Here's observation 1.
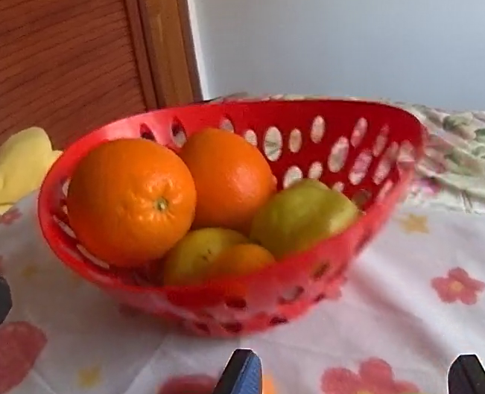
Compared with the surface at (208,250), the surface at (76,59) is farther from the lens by 801 millimetres.
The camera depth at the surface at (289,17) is 2036 millimetres.
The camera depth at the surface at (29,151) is 716 millimetres.
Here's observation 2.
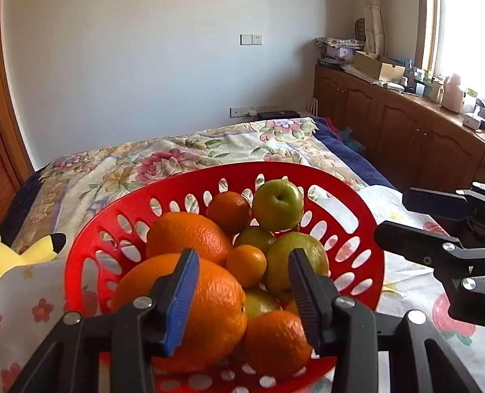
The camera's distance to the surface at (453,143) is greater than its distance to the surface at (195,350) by 778 millimetres.
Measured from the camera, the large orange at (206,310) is 117 millimetres away.
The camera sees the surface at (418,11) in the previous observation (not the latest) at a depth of 1726 millimetres.
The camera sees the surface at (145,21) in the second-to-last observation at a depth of 1231 millimetres.
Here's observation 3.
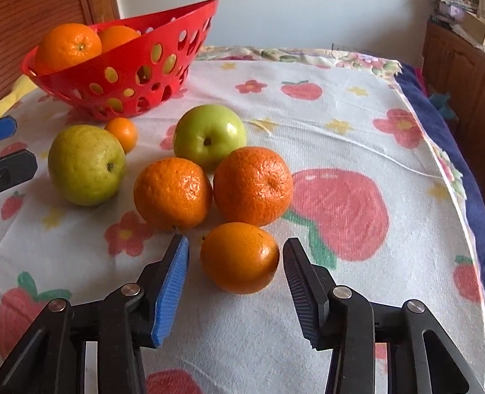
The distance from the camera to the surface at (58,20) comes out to 676 millimetres.
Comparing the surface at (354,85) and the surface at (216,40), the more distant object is the surface at (216,40).
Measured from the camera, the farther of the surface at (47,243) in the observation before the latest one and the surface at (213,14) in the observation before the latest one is the surface at (213,14) in the observation before the latest one.
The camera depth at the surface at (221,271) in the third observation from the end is 233 millimetres.
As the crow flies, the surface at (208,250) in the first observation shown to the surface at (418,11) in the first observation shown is 1831 millimetres.
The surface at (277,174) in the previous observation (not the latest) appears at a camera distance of 265 millimetres.
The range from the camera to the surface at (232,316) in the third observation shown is 120 millimetres.
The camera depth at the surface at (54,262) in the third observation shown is 139 millimetres.
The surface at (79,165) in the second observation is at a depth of 919 millimetres.
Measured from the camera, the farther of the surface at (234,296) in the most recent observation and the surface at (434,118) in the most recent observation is the surface at (434,118) in the most recent observation.
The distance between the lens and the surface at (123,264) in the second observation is 202 millimetres.
